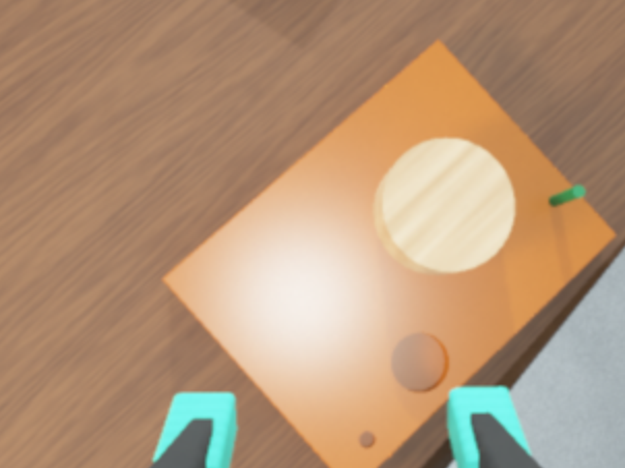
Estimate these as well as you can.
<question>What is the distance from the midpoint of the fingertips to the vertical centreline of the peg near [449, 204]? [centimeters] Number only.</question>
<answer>7.1</answer>
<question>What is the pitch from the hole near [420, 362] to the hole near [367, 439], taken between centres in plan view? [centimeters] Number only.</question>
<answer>3.3</answer>
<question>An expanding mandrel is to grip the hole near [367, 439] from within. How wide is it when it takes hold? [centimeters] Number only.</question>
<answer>0.6</answer>
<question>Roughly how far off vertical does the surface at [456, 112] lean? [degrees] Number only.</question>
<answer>90</answer>
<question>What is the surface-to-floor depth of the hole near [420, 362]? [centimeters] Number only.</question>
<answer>0.8</answer>
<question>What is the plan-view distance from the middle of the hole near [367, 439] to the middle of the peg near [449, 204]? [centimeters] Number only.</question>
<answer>8.5</answer>
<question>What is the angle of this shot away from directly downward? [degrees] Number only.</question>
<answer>6</answer>
